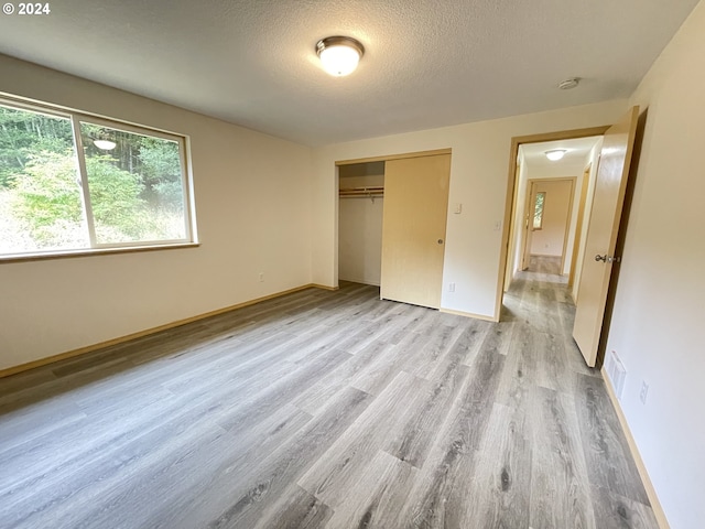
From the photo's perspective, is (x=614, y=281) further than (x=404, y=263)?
No

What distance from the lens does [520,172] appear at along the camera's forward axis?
449 centimetres

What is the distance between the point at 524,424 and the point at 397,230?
9.02ft

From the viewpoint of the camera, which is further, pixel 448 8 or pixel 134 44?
pixel 134 44

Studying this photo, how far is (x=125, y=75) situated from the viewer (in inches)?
86.2

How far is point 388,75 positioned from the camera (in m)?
2.15

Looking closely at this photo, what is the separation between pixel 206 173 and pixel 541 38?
3.18 m

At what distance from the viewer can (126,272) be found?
266 centimetres

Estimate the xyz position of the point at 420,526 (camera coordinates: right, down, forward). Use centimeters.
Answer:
(27, 105, 113)

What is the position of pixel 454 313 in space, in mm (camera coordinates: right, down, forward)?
(1307, 629, 3604)

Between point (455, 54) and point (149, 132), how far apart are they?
2835 mm

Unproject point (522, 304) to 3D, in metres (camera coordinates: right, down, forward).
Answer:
(2.43, 0.57, 4.02)

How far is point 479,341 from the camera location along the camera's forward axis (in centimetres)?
281

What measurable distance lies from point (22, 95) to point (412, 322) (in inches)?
151

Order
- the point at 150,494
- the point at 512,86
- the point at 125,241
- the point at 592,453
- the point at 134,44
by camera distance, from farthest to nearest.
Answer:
the point at 125,241
the point at 512,86
the point at 134,44
the point at 592,453
the point at 150,494

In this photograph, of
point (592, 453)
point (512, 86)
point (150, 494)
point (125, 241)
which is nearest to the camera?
point (150, 494)

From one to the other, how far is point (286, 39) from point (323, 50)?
0.22m

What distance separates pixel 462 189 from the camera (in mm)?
3371

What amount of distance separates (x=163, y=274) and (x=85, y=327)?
0.75m

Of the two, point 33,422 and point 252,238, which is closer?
point 33,422

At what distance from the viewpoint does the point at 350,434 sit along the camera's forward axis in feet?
5.27

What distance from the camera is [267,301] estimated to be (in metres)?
4.04

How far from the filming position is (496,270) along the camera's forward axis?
3.27 m
